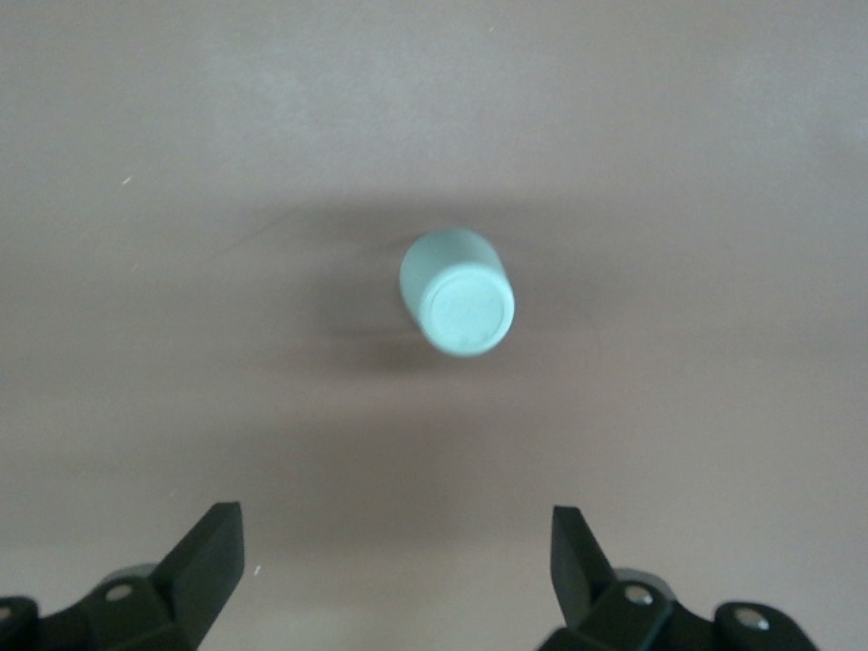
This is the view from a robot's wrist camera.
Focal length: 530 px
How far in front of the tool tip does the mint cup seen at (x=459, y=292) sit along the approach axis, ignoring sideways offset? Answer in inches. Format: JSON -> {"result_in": 5.8}
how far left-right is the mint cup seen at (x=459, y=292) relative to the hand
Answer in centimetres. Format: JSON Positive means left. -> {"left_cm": -2.5}
